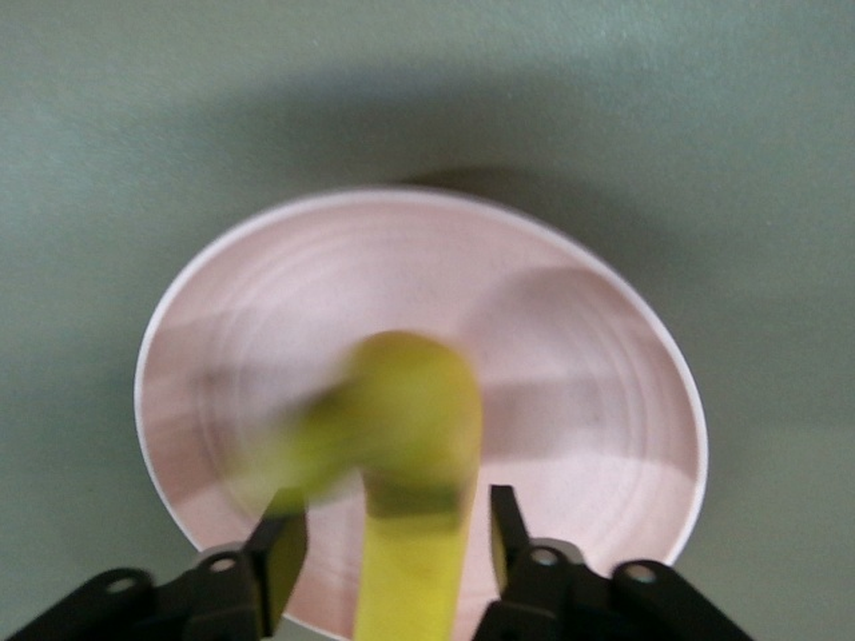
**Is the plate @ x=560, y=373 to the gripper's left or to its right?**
Right.

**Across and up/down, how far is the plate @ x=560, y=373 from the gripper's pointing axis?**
It's 53 millimeters right and 42 millimeters up in the gripper's frame.

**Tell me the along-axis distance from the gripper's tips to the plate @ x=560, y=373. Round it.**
1 centimeter.

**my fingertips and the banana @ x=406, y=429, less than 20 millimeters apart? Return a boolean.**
False

